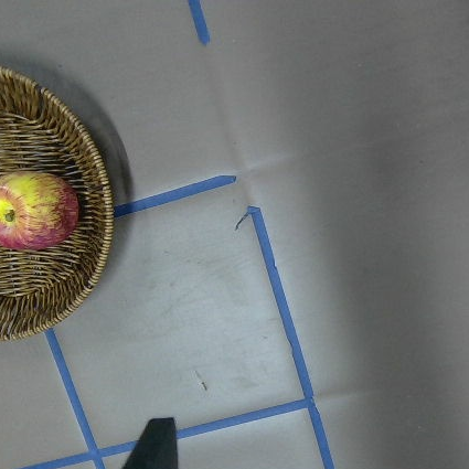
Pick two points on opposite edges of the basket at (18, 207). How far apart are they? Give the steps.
True span ≈ 24.0 cm
Opposite edges: (18, 74), (18, 338)
Apparent span = 338 - 74 = 264 px
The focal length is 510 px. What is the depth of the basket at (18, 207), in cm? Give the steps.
Distance from the camera = focal length * true span / apparent span = 510 * 24.0 / 264 = 46.4 cm
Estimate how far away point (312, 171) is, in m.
0.481
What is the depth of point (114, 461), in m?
0.549
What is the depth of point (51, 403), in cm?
54.0
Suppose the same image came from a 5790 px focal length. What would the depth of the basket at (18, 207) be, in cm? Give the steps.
Distance from the camera = focal length * true span / apparent span = 5790 * 24.0 / 264 = 526.4 cm
